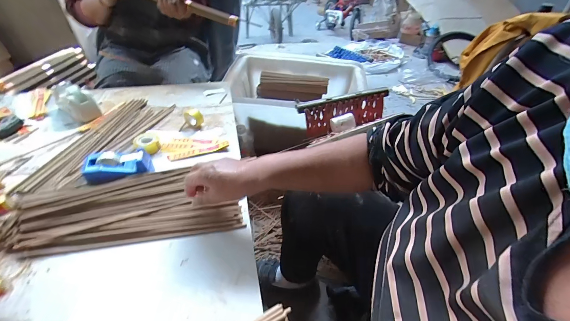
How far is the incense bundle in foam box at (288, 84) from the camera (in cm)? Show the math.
Opposite edges: (257, 85), (327, 92)
Real size ≈ 33.2 cm
Apparent size = √((327 − 257)² + (92 − 85)²) = 70 px
Focal length ≈ 260 px
Distance = focal length × real size ÷ apparent size = 260 × 33.2 ÷ 70 = 123.3 cm
